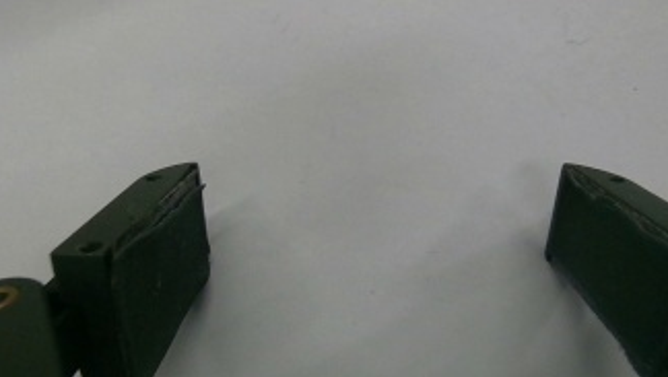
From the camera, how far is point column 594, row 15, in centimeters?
13.8 centimeters.
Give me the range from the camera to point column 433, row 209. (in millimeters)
110 millimeters.
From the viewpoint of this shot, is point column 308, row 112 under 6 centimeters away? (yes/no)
No.
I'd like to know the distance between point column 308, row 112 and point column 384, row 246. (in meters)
0.043 meters.
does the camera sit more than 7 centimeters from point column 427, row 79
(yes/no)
Yes.
